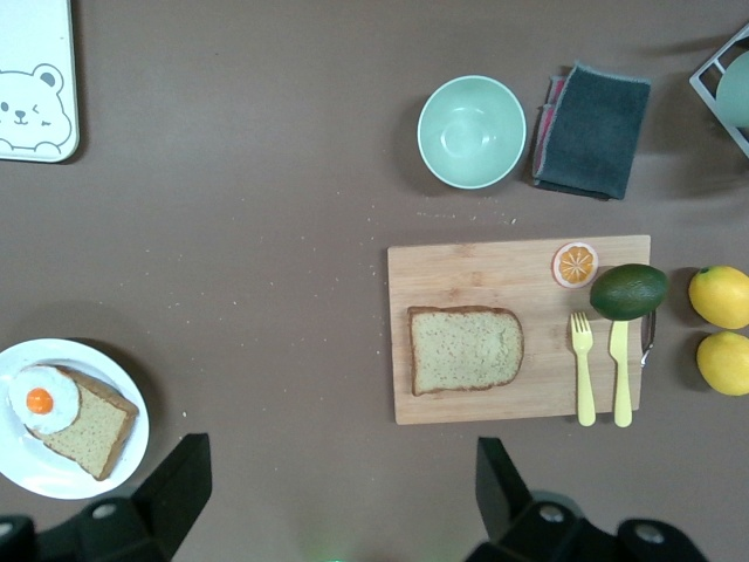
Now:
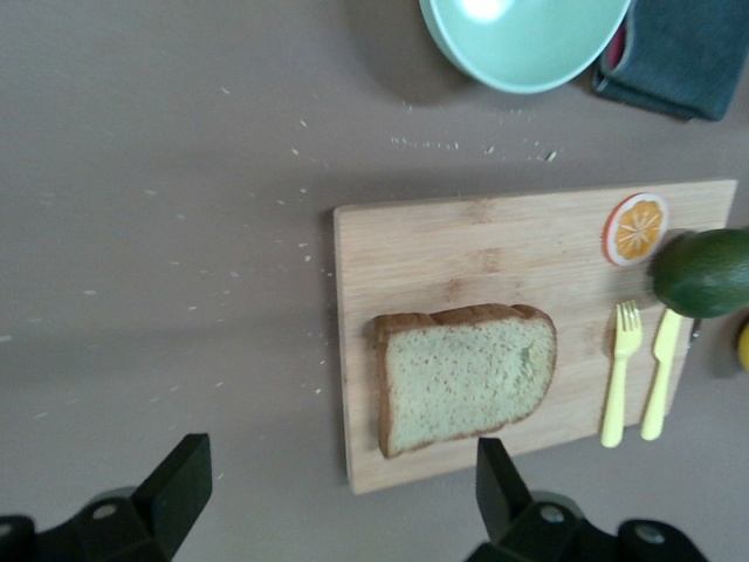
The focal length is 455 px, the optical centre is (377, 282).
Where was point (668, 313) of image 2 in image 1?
[614, 323]
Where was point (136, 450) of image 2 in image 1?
[281, 372]
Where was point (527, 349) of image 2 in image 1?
[501, 334]
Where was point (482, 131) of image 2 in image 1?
[468, 208]
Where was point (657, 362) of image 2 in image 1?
[615, 362]
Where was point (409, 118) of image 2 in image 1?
[426, 202]
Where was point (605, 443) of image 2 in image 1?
[582, 422]
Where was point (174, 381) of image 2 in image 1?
[303, 334]
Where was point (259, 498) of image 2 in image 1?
[341, 418]
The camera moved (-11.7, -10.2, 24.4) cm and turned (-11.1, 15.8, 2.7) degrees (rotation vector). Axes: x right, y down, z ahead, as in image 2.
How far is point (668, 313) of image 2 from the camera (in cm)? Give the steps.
Match in image 1: (614, 323)
Lens distortion: small
Corrected for the turn = (614, 323) rotated by (11.1, -15.8, -2.7) degrees = (471, 227)
Disparity in x = 471 - 668 = -197 px
Pixels from centre = 471 - 377 = 94 px
Depth = (focal length · move right - pixels from centre · move ahead) / disparity = (455 · (-11.7) - 94 · 24.4) / (-197) = (-5323.5 - 2293.6) / (-197) = -7617.1 / (-197) = 38.7 cm
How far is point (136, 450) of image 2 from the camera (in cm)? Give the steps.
Match in image 1: (281, 372)
Lens distortion: small
Corrected for the turn = (281, 372) rotated by (11.1, -15.8, -2.7) degrees = (144, 295)
Disparity in y = 295 - 450 = -155 px
Pixels from centre = 295 - 282 = 13 px
Depth = (focal length · move down - pixels from centre · move ahead) / disparity = (455 · (-10.2) - 13 · 24.4) / (-155) = (-4641 - 317.2) / (-155) = -4958.2 / (-155) = 32.0 cm
